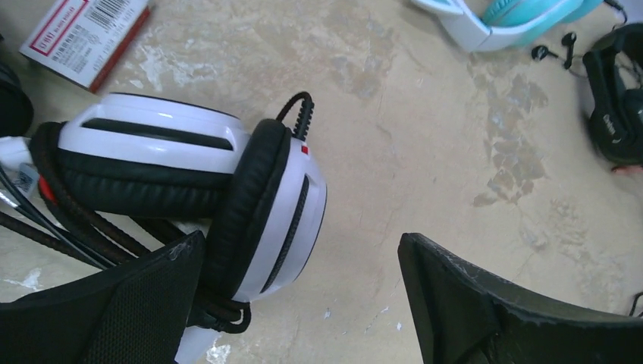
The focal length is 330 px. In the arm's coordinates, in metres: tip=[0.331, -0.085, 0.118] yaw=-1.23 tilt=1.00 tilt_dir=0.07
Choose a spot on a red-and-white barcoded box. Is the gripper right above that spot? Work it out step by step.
Red-and-white barcoded box: at (83, 33)
Spot straight below the gripper: (300, 238)
Gap right in the picture ≈ -0.117 m
Gap up in the picture ≈ 0.121 m
Picture right, in the arm's axes = (cos(yaw), sin(yaw)) = (cos(-1.23), sin(-1.23)) = (0.334, -0.942)
Picture up, in the arm's axes = (-sin(yaw), cos(yaw)) = (0.942, 0.334)
Move = gap right * picture right + gap up * picture up = -0.117 * (0.334, -0.942) + 0.121 * (0.942, 0.334) = (0.075, 0.151) m
New position = tip + move = (0.331, -0.085) + (0.075, 0.151) = (0.406, 0.066) m
Distance to move = sqrt(0.075^2 + 0.151^2) = 0.169 m
Lined up (within 0.02 m)? 0.169 >= 0.02, so no
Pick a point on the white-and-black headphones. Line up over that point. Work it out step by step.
White-and-black headphones: at (265, 198)
Spot straight below the gripper: (300, 238)
Gap right in the picture ≈ -0.020 m
Gap up in the picture ≈ 0.019 m
Picture right, in the arm's axes = (cos(yaw), sin(yaw)) = (cos(-1.23), sin(-1.23)) = (0.334, -0.942)
Picture up, in the arm's axes = (-sin(yaw), cos(yaw)) = (0.942, 0.334)
Move = gap right * picture right + gap up * picture up = -0.020 * (0.334, -0.942) + 0.019 * (0.942, 0.334) = (0.011, 0.025) m
New position = tip + move = (0.331, -0.085) + (0.011, 0.025) = (0.342, -0.060) m
Distance to move = sqrt(0.011^2 + 0.025^2) = 0.027 m
Lined up before moving (within 0.02 m)? 0.027 >= 0.02, so no
